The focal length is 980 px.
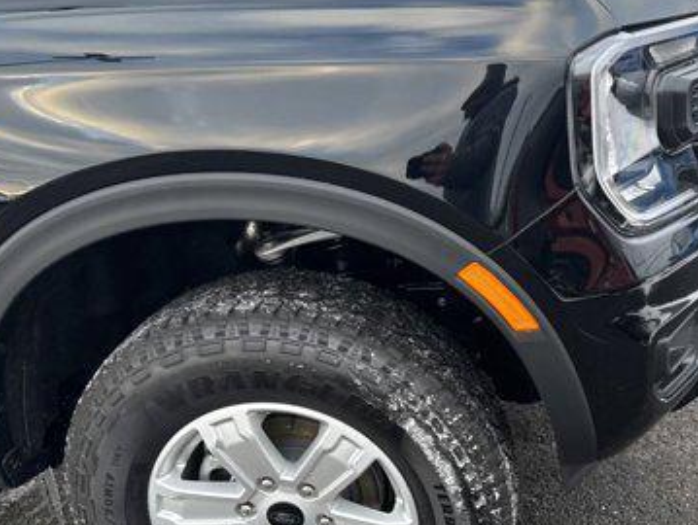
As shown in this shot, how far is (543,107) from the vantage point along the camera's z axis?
175cm

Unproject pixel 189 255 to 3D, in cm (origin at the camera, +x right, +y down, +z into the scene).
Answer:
(-36, -1, 227)

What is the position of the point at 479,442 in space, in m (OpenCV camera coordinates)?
(0.25, 0.35, 1.87)

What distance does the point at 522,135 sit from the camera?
175cm

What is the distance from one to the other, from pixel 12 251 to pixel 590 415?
1145 mm

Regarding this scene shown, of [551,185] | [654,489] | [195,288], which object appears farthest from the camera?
[654,489]

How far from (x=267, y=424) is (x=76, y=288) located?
0.52 meters

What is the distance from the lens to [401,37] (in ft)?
5.92

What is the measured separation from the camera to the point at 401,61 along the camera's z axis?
179cm

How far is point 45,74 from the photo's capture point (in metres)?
1.88

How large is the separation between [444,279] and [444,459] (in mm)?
345

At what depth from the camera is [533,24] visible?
5.85 ft

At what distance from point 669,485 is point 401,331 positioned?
3.86 feet

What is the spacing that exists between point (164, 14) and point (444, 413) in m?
0.90

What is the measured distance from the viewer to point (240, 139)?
1.80 metres

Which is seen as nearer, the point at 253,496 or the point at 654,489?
the point at 253,496

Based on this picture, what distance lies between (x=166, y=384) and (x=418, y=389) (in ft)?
1.58

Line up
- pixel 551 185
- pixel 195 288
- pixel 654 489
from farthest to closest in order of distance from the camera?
1. pixel 654 489
2. pixel 195 288
3. pixel 551 185

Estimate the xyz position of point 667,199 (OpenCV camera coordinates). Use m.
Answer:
(0.64, -0.13, 1.94)

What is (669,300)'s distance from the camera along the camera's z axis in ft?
6.14

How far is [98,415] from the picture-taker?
6.44 ft

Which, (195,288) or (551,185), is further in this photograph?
(195,288)
